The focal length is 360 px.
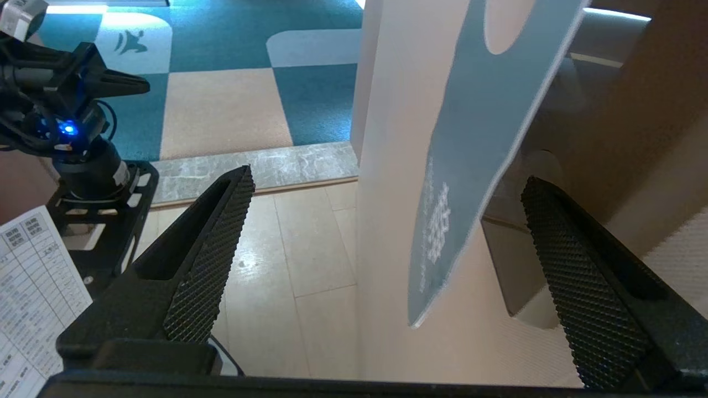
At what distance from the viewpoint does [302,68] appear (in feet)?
6.629

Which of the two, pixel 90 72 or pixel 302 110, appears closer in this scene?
pixel 90 72

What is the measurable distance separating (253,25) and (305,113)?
1.092 metres

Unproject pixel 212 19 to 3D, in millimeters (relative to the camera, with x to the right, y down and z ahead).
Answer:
(-970, -1242, 2387)

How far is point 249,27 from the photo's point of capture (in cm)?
234.2

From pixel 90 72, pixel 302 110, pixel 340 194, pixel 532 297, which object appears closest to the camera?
pixel 532 297

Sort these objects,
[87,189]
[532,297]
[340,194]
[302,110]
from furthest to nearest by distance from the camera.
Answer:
1. [302,110]
2. [340,194]
3. [87,189]
4. [532,297]

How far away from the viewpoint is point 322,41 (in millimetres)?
2287

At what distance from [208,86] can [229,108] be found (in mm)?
239

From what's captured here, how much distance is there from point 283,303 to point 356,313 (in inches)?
8.70

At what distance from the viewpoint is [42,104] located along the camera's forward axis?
17.04 inches

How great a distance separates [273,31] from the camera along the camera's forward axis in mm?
2331

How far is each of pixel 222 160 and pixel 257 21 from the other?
1459 mm

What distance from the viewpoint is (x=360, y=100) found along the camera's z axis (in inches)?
50.78

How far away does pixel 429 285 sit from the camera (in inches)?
5.00

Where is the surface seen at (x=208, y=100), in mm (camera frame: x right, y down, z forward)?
(-717, -498, 1732)

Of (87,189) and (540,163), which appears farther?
(87,189)

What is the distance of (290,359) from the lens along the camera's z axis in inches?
37.75

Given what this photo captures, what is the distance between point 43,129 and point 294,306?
754 mm

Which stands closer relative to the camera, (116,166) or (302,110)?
(116,166)

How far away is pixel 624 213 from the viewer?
0.113 metres

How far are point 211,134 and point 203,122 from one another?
3.98 inches

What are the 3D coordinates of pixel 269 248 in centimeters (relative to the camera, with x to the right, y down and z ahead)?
(-28.7, 15.4, 119.3)
